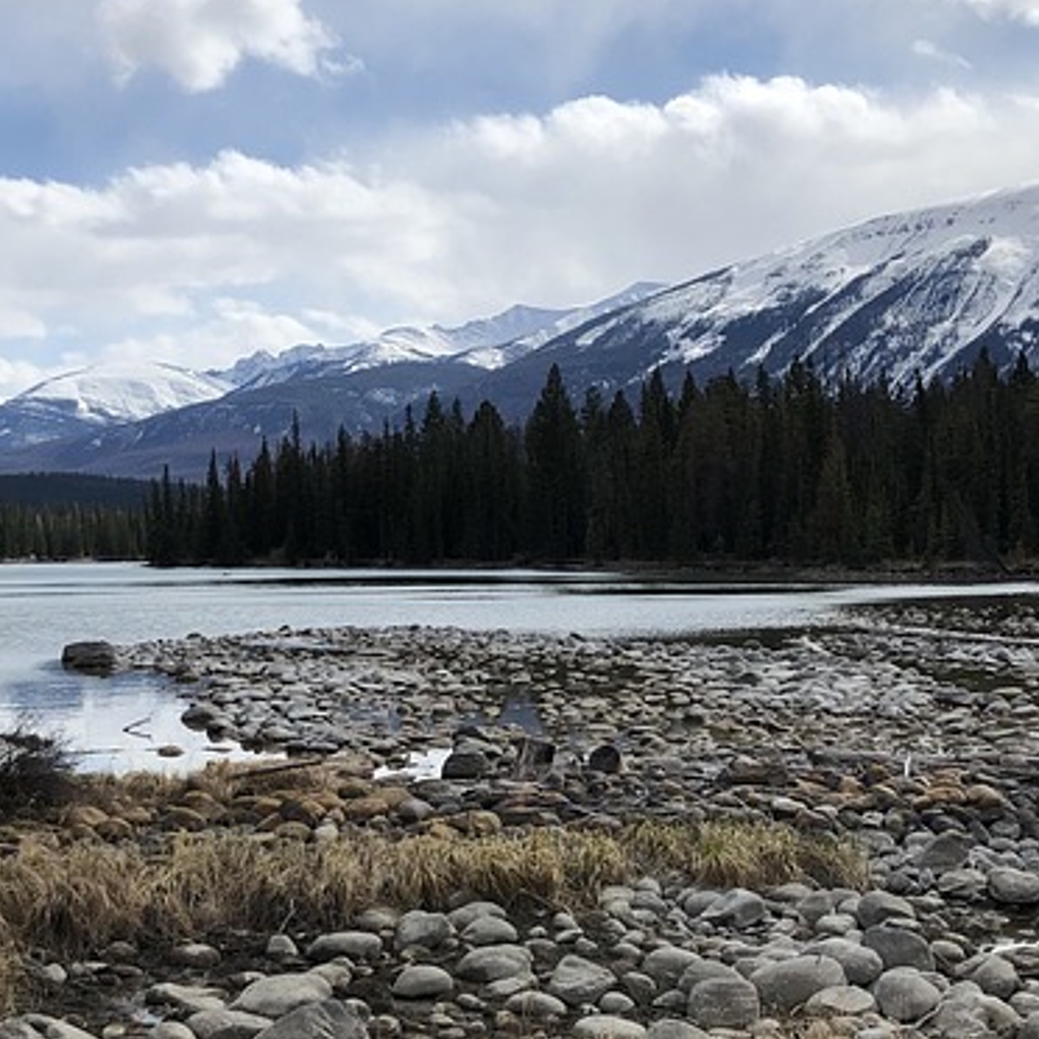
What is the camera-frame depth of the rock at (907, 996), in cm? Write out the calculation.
Edge pixels: (873, 995), (942, 995)
True size across the line of sight ≈ 32.3 cm
Size in pixels = 942 − 873 = 69 px
Focal length ≈ 1310 px
Distance = focal length × true size ÷ size in pixels = 1310 × 32.3 ÷ 69 = 613.2 cm
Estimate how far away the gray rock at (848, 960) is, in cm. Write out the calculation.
Edge pixels: (816, 940), (871, 985)
True size across the line of sight ≈ 35.6 cm
Size in pixels = √((871 − 816)² + (985 − 940)²) = 71 px
Distance = focal length × true size ÷ size in pixels = 1310 × 35.6 ÷ 71 = 656.8 cm
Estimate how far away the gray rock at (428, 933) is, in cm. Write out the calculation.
Edge pixels: (394, 929), (454, 931)
True size across the line of sight ≈ 33.3 cm
Size in pixels = √((454 − 394)² + (931 − 929)²) = 60 px
Distance = focal length × true size ÷ size in pixels = 1310 × 33.3 ÷ 60 = 727.0 cm
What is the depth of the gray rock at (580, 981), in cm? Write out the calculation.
Edge pixels: (556, 963), (602, 997)
True size across the line of sight ≈ 27.8 cm
Size in pixels = √((602 − 556)² + (997 − 963)²) = 57 px
Distance = focal length × true size ÷ size in pixels = 1310 × 27.8 ÷ 57 = 638.9 cm
